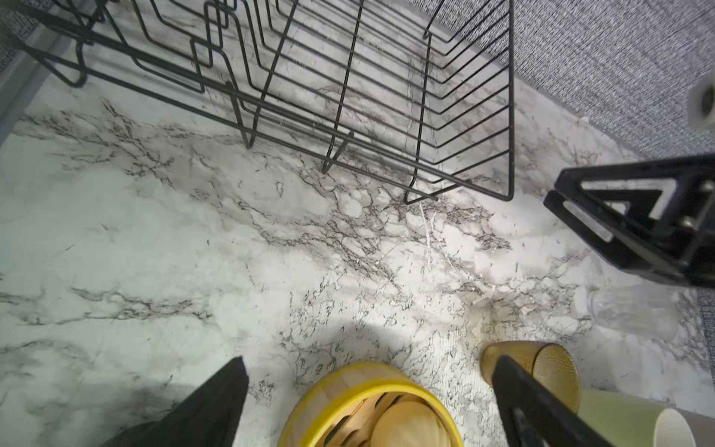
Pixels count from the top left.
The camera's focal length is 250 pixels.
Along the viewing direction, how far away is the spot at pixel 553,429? 2.4 in
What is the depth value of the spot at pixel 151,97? 9.6 in
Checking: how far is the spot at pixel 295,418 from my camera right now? 8.6 in
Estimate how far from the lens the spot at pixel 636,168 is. 6.3 in
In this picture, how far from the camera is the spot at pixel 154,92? 9.6 in
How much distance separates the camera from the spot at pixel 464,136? 15.4 in
